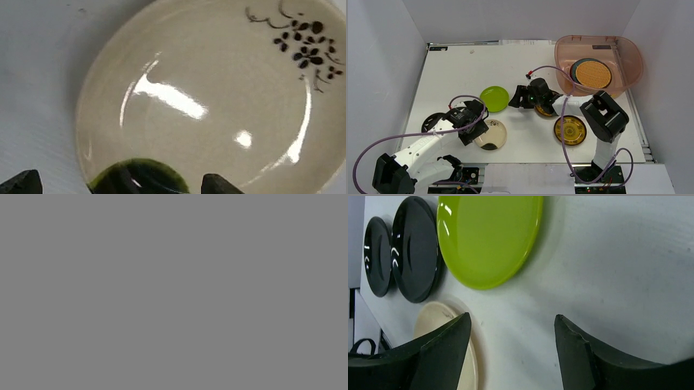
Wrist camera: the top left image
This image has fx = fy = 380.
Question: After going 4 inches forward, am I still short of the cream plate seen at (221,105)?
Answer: No.

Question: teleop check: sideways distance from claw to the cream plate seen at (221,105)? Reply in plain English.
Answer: Maybe 2.1 inches right.

